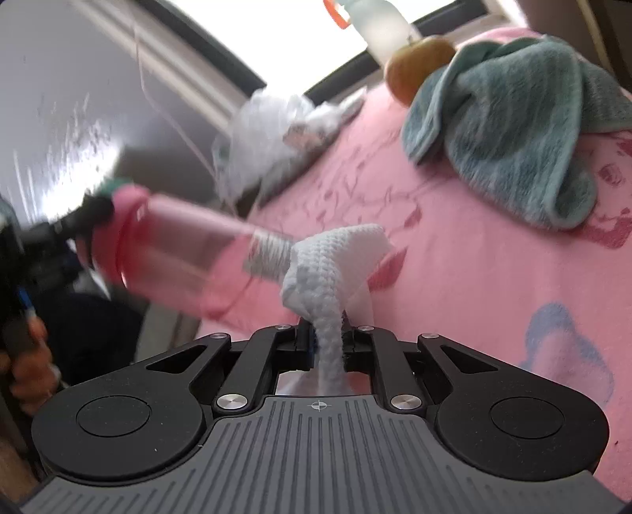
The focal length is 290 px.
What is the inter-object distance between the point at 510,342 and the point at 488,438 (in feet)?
0.298

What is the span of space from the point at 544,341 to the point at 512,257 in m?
0.051

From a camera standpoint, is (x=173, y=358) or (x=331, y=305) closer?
(x=173, y=358)

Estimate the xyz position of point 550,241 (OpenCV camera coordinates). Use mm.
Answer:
(119, -8, 121)

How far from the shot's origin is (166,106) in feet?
1.528

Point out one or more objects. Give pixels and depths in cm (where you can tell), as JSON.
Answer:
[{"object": "bottle", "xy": [177, 253]}, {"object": "green towel", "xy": [513, 131], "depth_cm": 13.1}, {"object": "white rag", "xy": [336, 257]}, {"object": "pink cloth", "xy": [493, 276], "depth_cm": 13.9}]

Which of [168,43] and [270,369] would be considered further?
[168,43]

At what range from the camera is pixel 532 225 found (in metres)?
0.133

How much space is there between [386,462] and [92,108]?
0.790m

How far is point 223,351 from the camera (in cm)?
8.4

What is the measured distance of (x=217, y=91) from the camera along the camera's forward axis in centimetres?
51.9

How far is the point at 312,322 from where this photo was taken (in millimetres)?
108

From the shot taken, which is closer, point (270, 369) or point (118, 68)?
point (270, 369)

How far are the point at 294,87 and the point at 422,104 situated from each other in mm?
396

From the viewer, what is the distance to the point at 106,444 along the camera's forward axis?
1.43 inches

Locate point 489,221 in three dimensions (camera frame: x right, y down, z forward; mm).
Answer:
(101, -21, 159)

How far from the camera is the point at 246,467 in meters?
0.039

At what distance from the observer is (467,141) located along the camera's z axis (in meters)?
0.155
